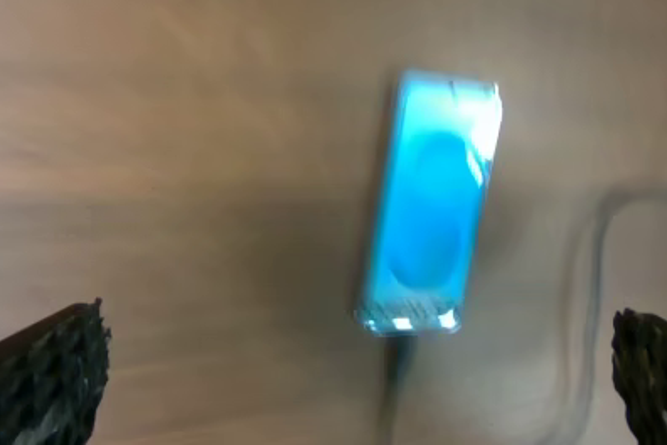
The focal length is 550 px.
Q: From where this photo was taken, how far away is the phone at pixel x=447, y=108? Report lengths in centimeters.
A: It's 30.4 centimeters away.
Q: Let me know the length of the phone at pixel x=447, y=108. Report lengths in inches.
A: Maybe 6.0 inches.
